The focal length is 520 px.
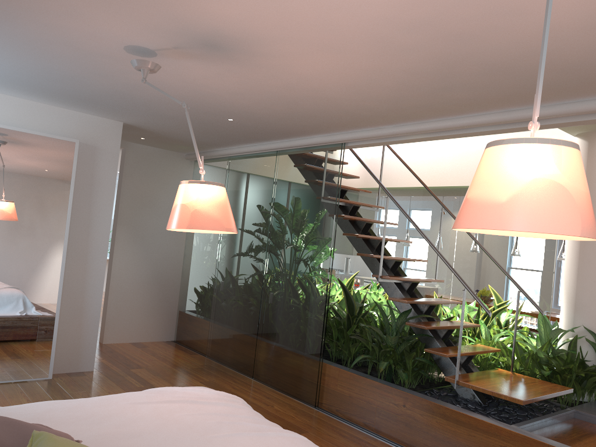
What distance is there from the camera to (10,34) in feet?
9.18

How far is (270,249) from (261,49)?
2717mm

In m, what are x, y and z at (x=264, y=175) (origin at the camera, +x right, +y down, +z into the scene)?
(-0.34, -0.49, 5.30)

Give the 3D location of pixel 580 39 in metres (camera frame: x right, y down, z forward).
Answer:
(1.17, -0.76, 2.15)

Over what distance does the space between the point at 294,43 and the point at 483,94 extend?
1187mm

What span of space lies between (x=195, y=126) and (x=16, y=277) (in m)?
1.98

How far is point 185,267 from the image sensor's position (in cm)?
645

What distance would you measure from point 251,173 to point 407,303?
89.4 inches

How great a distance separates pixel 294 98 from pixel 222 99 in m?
0.56

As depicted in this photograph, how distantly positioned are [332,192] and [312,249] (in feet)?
1.81

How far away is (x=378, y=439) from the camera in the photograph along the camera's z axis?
3.82m

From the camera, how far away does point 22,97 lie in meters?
4.29

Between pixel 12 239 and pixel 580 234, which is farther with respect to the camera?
pixel 12 239

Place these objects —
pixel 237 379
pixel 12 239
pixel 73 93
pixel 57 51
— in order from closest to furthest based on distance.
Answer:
pixel 57 51, pixel 73 93, pixel 12 239, pixel 237 379

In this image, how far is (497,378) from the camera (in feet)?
12.7

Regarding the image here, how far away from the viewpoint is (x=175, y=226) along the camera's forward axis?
95.5 inches

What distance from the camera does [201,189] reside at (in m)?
2.47

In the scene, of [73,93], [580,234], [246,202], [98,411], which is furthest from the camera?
[246,202]

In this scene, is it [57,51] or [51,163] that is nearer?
[57,51]

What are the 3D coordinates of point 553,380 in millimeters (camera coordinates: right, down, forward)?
(1968, 1211, 3971)

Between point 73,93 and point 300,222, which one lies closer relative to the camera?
point 73,93

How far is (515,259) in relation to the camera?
5737 mm

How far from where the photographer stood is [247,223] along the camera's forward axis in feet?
17.8
